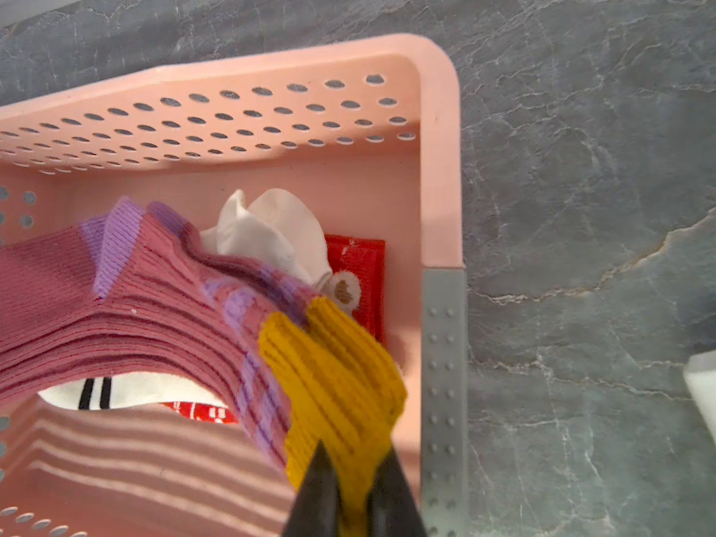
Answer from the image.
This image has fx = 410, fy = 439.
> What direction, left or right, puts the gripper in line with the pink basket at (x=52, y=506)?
left
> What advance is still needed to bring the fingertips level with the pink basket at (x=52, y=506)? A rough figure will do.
0.08 m
